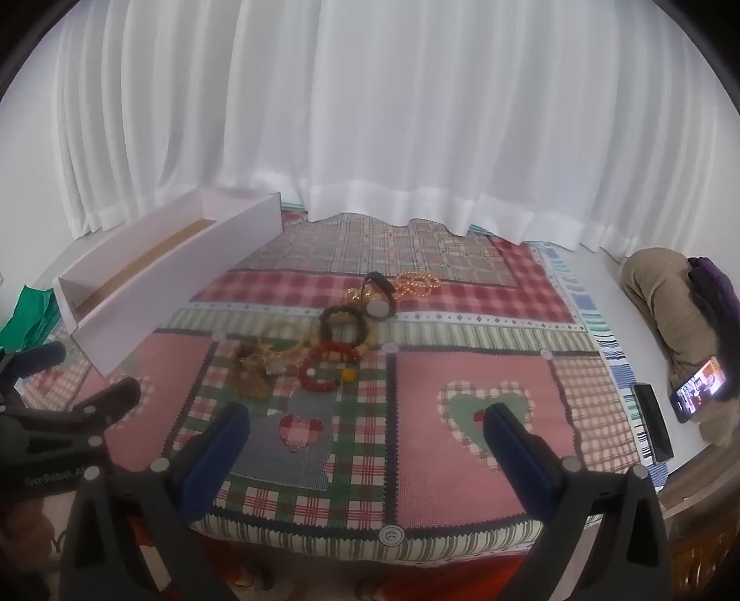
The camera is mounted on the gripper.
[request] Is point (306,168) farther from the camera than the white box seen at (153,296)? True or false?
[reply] true
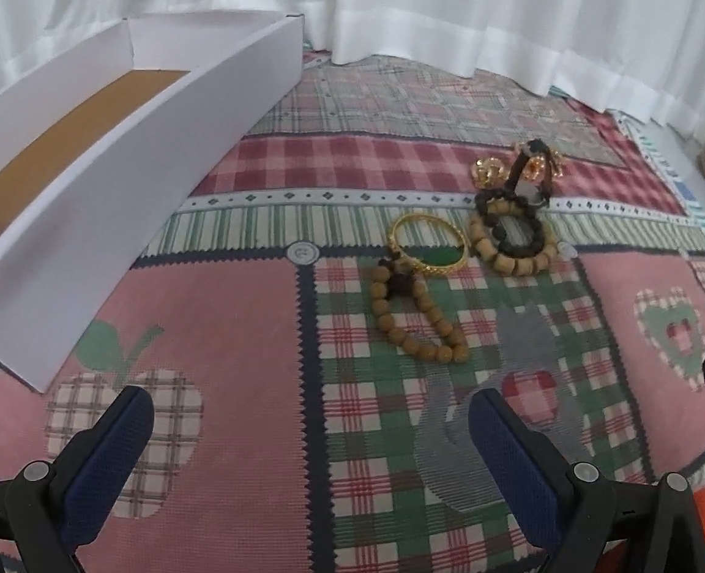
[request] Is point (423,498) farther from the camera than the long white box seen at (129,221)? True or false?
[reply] false
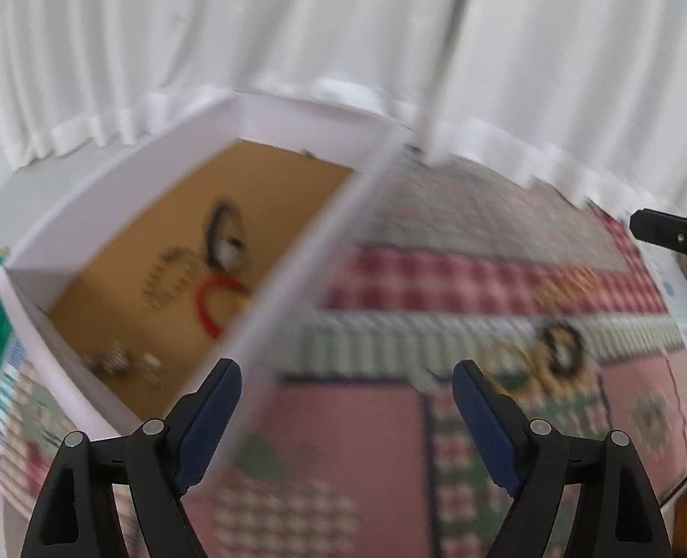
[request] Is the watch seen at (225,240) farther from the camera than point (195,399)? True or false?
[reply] true
